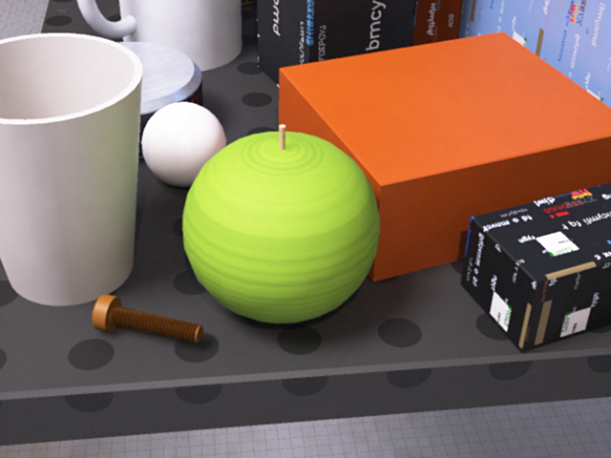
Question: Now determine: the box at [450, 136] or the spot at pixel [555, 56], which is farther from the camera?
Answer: the spot at pixel [555, 56]

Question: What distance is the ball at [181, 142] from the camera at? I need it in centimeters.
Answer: 45.1 centimeters

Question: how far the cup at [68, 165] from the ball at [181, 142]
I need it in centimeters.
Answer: 10.5 centimeters

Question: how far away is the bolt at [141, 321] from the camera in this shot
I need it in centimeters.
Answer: 38.0 centimeters

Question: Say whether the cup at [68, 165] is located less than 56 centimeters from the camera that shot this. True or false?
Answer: true

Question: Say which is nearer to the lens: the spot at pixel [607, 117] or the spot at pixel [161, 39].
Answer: the spot at pixel [607, 117]

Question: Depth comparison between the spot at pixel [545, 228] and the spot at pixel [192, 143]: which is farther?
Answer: the spot at pixel [192, 143]

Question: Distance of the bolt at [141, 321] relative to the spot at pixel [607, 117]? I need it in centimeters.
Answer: 23.7 centimeters

